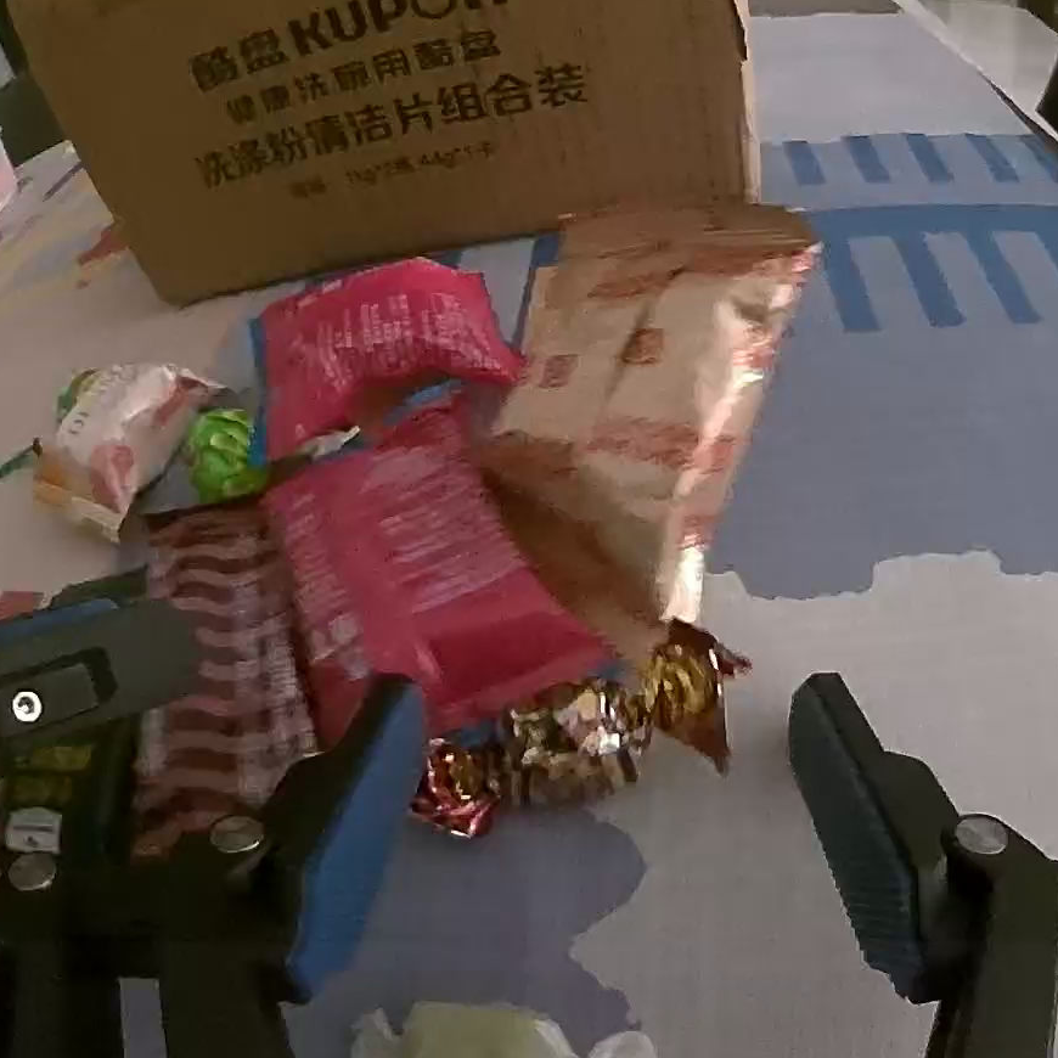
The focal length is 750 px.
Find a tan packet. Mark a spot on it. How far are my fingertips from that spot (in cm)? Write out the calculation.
Where the fingertips would meet: at (615, 691), depth ~ 12.9 cm
Tan packet: at (660, 314), depth ~ 13.6 cm
Forward = object depth - fingertip depth = 13.6 - 12.9 = 0.7 cm
Right of the fingertips ~ 0.9 cm
Down from the fingertips ~ -6.8 cm
Straight-line distance = sqrt(forward**2 + right**2 + down**2) = sqrt(0.7**2 + 0.9**2 + (-6.8)**2) = 6.9 cm
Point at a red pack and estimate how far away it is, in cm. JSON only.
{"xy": [411, 578], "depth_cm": 13.2}
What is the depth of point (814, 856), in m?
0.108
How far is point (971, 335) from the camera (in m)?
0.176
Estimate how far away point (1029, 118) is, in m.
0.249
